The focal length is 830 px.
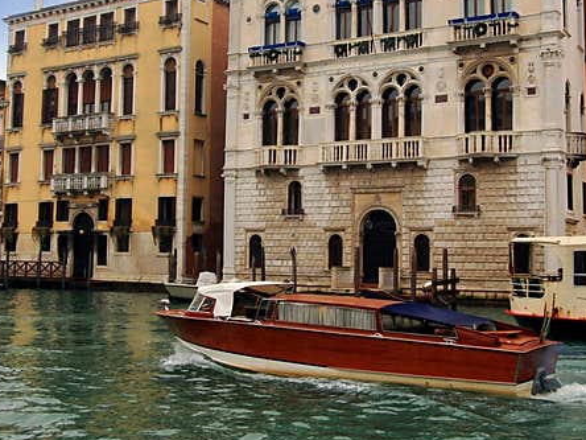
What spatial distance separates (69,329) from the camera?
17.8 meters

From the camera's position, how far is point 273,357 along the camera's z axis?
11.5 meters

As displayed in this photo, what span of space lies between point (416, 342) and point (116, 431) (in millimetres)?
3914

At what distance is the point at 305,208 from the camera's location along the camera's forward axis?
26.4 meters

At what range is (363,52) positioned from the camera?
1010 inches

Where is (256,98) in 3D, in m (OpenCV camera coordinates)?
(-1.20, -4.02, 27.39)

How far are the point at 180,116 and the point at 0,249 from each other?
11.1m

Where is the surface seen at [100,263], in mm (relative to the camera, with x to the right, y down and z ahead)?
(-7500, 1704, 32373)

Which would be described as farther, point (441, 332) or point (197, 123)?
point (197, 123)

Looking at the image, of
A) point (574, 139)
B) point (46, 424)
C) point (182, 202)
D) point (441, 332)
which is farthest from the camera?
point (182, 202)

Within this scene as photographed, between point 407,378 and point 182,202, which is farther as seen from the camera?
point 182,202

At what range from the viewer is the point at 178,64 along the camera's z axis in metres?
30.9

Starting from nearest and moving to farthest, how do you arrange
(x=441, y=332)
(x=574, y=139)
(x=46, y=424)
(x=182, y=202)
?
(x=46, y=424)
(x=441, y=332)
(x=574, y=139)
(x=182, y=202)

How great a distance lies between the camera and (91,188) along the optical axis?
32.3m

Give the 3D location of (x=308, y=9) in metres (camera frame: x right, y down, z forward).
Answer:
(0.49, -6.78, 26.72)

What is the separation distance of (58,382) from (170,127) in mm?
20525

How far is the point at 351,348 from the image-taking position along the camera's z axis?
10.8 metres

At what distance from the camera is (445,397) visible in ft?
32.6

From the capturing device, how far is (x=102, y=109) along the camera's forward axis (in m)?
32.8

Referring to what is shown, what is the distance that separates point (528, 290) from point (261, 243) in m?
12.8

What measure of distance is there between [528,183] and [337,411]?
15267 millimetres

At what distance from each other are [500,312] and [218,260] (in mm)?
10091
